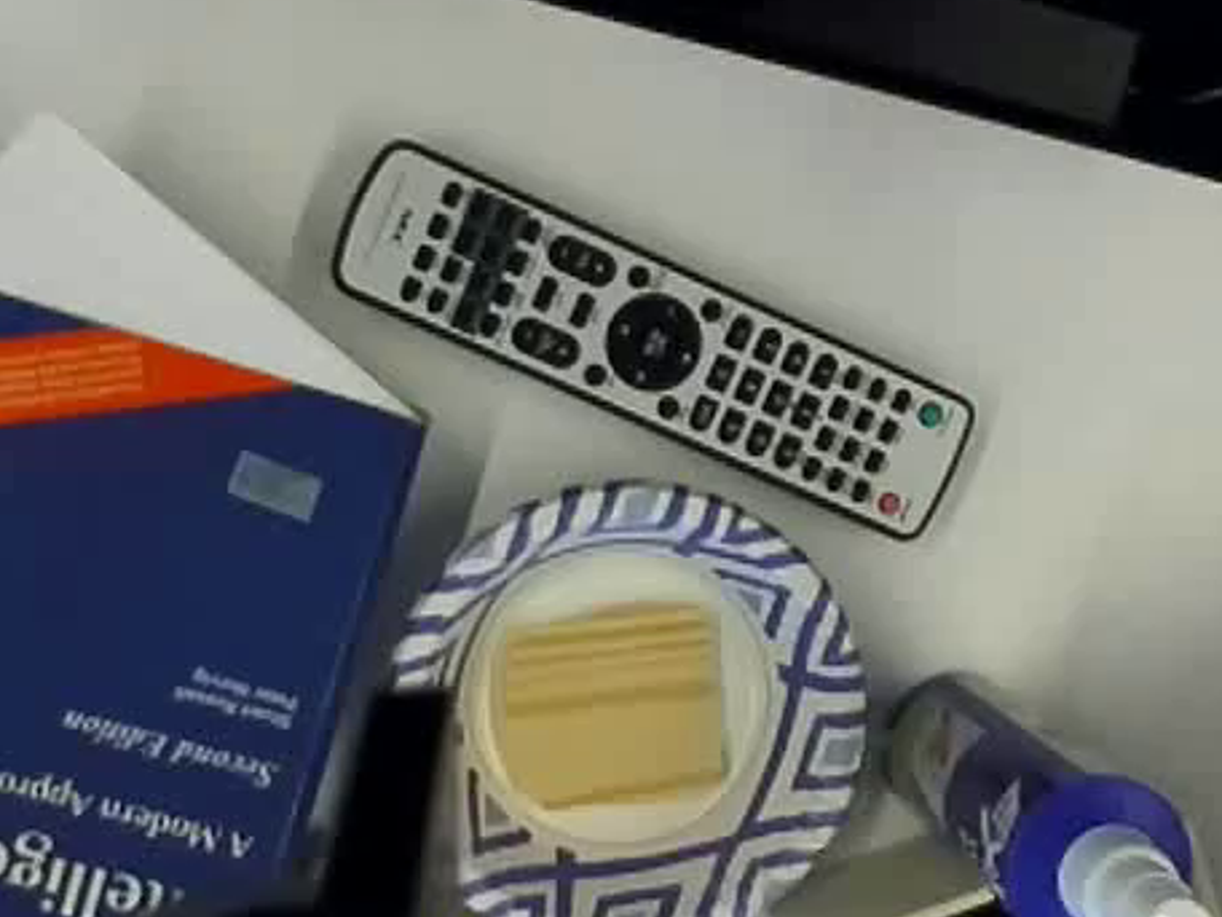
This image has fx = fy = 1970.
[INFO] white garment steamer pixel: White garment steamer not found.
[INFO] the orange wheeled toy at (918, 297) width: Not in view.
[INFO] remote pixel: (652, 339)
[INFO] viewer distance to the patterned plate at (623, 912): 62.7 cm.
